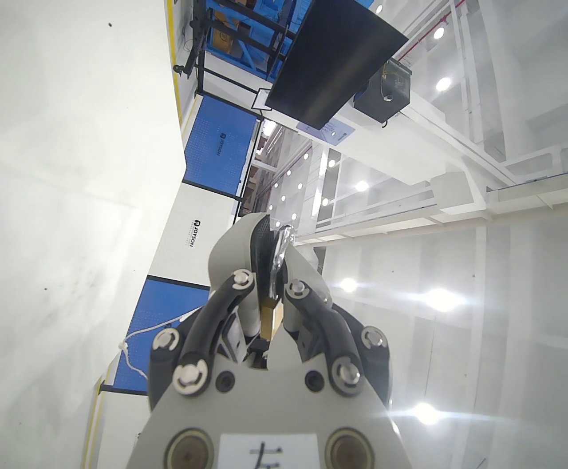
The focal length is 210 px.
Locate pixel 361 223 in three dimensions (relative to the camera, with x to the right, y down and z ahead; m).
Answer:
(2.795, -0.353, 6.873)

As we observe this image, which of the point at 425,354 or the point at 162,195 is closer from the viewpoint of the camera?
the point at 162,195

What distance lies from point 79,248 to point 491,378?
6.857 meters

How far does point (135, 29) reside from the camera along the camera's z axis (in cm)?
18.0

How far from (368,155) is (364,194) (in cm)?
373.6

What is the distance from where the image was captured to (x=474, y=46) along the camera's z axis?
17.884 feet

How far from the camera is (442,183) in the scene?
170.99 inches

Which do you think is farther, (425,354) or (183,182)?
(425,354)

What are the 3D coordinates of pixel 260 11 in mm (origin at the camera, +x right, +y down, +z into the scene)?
(-176, -2487, 2213)

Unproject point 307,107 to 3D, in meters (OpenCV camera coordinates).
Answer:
(0.380, -1.532, 2.533)

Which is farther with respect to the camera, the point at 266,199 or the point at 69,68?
the point at 266,199

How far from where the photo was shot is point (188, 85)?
2764 millimetres

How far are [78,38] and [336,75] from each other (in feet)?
8.310

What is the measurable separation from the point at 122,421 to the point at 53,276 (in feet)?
13.118

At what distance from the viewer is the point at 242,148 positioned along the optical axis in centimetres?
346.3

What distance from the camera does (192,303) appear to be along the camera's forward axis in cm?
296.5

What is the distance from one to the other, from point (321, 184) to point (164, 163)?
27.967 ft

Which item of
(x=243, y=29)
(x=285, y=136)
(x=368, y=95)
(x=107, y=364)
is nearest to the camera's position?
(x=107, y=364)

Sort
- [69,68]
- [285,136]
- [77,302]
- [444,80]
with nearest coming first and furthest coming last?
[69,68]
[77,302]
[444,80]
[285,136]

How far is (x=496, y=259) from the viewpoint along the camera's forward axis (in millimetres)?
4559

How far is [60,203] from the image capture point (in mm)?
169

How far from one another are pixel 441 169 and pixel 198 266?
15.846 ft

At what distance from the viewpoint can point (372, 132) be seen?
3.450m
